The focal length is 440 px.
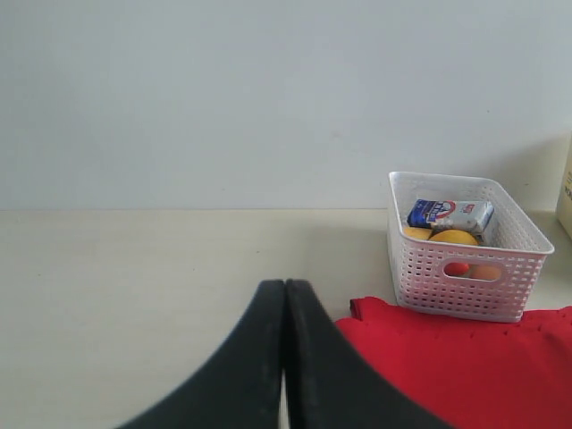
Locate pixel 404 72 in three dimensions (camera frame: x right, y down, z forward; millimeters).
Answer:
(172, -175, 633)

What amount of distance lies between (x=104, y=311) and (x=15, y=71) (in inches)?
14.10

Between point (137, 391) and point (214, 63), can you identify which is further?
point (214, 63)

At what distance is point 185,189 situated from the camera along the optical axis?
27.25 inches

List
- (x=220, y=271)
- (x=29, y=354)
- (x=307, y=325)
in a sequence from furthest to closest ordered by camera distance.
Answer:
(x=220, y=271)
(x=29, y=354)
(x=307, y=325)

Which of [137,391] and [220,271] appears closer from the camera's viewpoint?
[137,391]

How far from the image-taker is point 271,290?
0.11 m

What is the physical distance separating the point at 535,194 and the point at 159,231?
2.003 feet

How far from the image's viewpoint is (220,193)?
0.70 meters

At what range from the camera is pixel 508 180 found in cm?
72.6

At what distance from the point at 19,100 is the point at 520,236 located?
658 millimetres

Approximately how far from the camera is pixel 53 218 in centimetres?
66.6

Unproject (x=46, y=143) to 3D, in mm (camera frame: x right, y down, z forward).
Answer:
(-344, -74, 643)

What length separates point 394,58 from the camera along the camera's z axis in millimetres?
622

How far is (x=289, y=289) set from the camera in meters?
0.11

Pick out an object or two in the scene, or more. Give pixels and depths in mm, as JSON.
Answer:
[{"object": "basket", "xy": [464, 247], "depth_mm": 426}]

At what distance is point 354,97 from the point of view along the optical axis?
0.65 meters

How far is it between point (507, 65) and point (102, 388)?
2.115 feet
